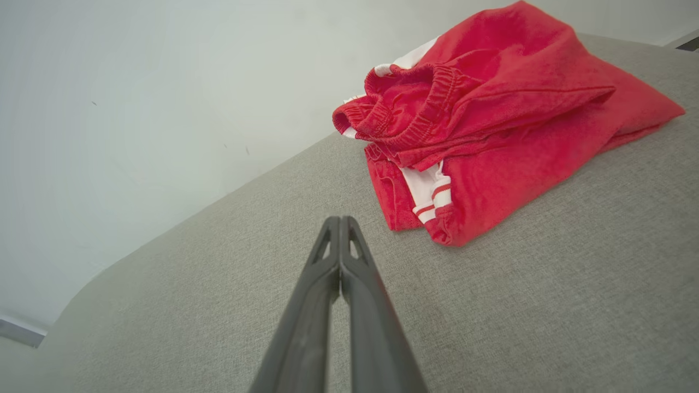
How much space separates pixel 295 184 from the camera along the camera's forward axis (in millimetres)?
347

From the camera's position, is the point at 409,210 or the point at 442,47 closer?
the point at 409,210

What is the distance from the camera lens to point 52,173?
0.569 meters

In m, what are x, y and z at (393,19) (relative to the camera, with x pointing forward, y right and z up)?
(0.493, 0.086, 0.330)

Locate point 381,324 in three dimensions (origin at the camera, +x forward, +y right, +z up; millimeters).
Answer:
(60, 8, -29)

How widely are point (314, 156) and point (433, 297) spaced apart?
26.4 centimetres

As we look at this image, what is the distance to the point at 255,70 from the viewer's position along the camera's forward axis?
0.512m

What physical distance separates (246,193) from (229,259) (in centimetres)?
14.2

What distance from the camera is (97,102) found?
1.653 ft

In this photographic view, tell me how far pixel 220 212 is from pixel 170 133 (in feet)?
0.935

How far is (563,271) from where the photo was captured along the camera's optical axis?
147 mm

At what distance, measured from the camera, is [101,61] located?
0.465 meters

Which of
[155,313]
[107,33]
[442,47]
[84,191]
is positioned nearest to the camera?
[442,47]

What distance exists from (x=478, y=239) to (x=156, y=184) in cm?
69.4

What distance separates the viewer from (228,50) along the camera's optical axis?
487 mm

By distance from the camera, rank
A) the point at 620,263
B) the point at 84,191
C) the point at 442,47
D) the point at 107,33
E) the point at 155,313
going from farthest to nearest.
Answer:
the point at 84,191 > the point at 107,33 > the point at 155,313 > the point at 442,47 > the point at 620,263

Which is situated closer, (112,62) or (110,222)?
(112,62)

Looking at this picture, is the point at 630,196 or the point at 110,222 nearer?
the point at 630,196

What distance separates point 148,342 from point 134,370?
0.086 feet

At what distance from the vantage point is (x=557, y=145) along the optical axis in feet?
0.586

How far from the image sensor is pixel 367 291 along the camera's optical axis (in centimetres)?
6.9

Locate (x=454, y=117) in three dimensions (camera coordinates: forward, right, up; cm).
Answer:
(19.0, 7.7, 5.6)

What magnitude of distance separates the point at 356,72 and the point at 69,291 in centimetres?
103.6
